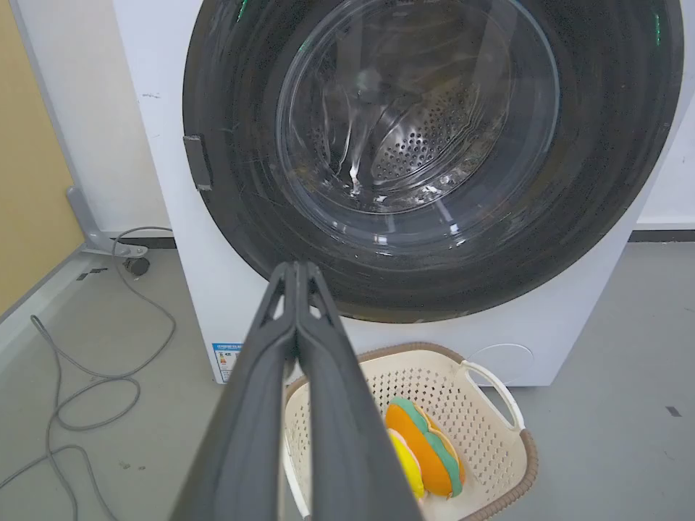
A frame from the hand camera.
Check: point x=114, y=289 nearer than 120cm to camera?
[A] No
[B] Yes
-> [B]
point x=30, y=48 or point x=260, y=223 nearer to camera
[A] point x=30, y=48
[B] point x=260, y=223
-> [B]
nearer the camera? point x=633, y=66 or point x=438, y=191
[A] point x=438, y=191
[B] point x=633, y=66
-> [B]
Measure the straight-line distance from point x=114, y=289 to point x=30, y=48.
[A] 130.3cm
[B] 32.6cm
[C] 65.2cm
-> [C]
How far does point x=643, y=412 lie from the point of view of this shot?
[A] 67.2cm
[B] 26.4cm
[C] 42.1cm
[D] 107.2cm
-> [A]
From the camera, how far is point x=594, y=282?
[A] 53.8cm
[B] 34.3cm
-> [A]
